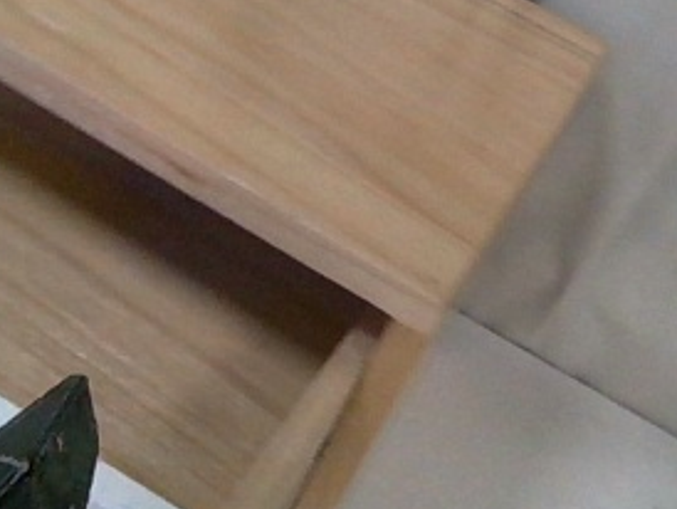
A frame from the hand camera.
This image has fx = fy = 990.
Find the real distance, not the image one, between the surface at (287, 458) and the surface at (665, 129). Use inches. 13.1 inches
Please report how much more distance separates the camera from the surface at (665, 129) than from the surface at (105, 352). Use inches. 7.1 inches
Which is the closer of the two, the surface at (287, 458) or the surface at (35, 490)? the surface at (35, 490)
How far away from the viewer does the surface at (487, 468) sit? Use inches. 20.7 inches
